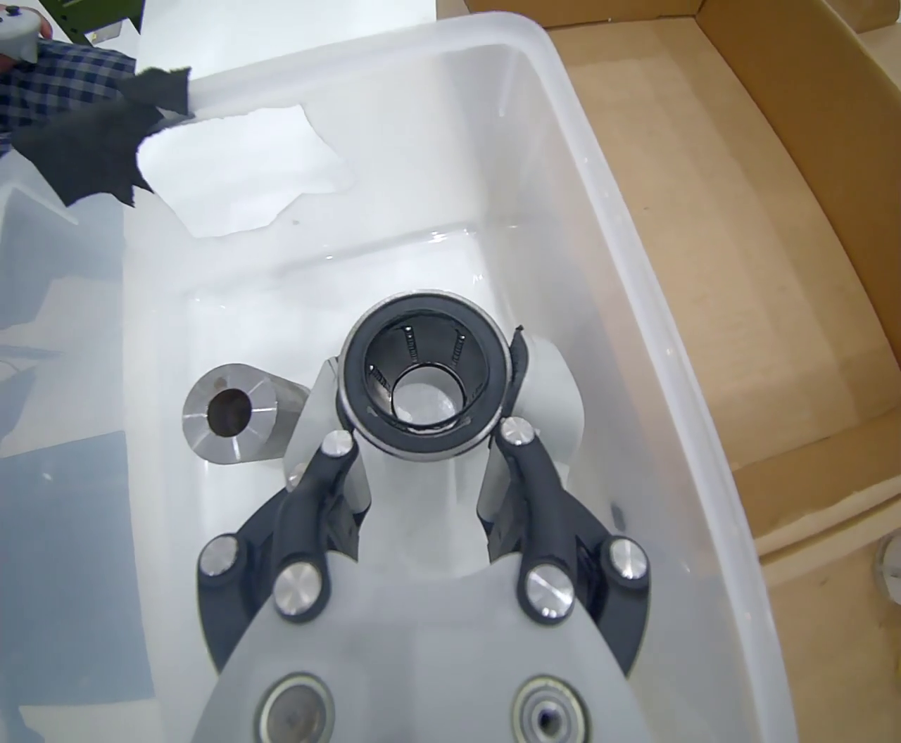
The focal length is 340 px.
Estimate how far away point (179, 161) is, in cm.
11.9
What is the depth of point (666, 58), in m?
0.213
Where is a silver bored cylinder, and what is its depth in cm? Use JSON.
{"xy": [229, 423], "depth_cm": 12.9}
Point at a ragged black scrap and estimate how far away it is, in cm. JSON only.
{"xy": [92, 141], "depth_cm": 10.4}
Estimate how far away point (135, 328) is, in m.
0.188
